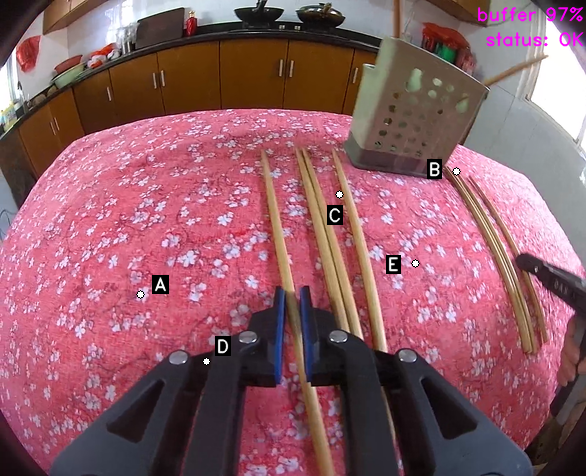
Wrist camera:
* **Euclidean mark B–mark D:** 0.38 m
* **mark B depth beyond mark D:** 0.20 m
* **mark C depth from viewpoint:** 0.19 m
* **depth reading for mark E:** 0.15 m
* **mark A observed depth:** 0.12 m
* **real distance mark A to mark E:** 0.19 m
